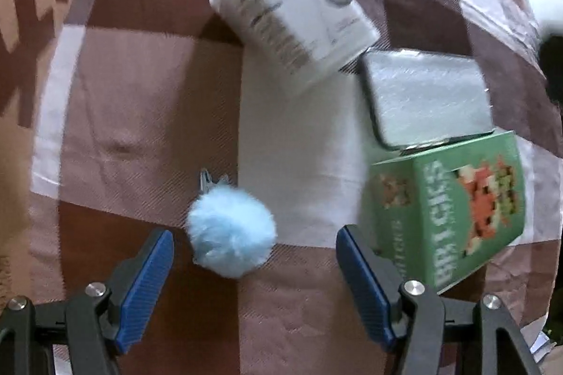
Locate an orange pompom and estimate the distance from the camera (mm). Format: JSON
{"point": null, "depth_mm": null}

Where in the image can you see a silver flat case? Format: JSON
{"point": [426, 96]}

